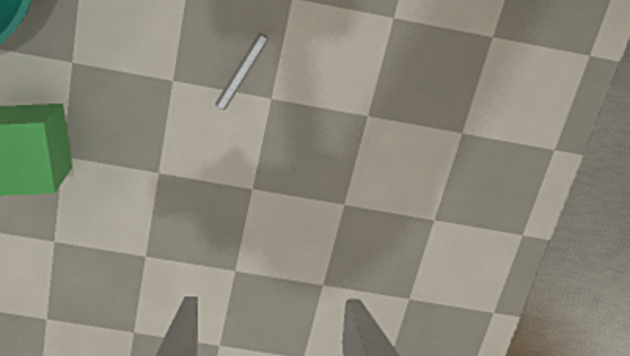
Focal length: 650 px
Operator: How far into the scene is the cube @ (21,149), counting from the camera? (Unit: metres)
Robot: 0.276 m
Operator: How far into the scene is point (24,149), counting from the camera? (Unit: metres)
Robot: 0.276 m
Operator: How far into the scene is point (252,134), counting from the camera? (Unit: metres)
Robot: 0.322 m
Operator: How far into the scene is point (376,240), counting from the camera? (Unit: metres)
Robot: 0.352 m
Operator: How far into the scene is point (594,39), counting from the camera? (Unit: metres)
Robot: 0.325 m
Operator: How far into the scene is point (62,18), counting from the camera? (Unit: metres)
Robot: 0.290 m
